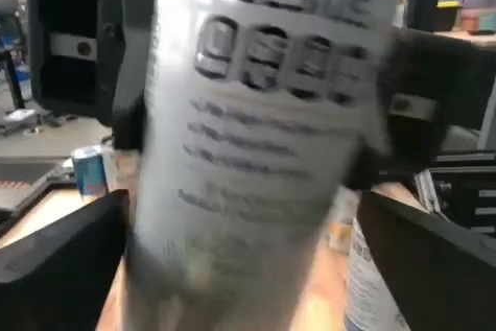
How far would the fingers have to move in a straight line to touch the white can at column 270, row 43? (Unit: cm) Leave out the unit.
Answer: 6.3
